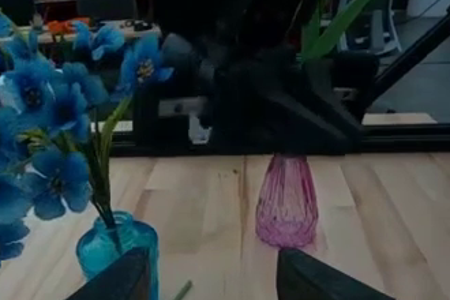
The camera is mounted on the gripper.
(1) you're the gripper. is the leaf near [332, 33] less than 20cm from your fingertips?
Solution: No.
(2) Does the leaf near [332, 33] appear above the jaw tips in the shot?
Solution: Yes.
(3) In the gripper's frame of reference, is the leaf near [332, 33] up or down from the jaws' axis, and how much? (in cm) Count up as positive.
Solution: 5.6
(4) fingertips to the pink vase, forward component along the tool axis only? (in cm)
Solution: 32.6
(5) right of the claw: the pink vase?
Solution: Yes.
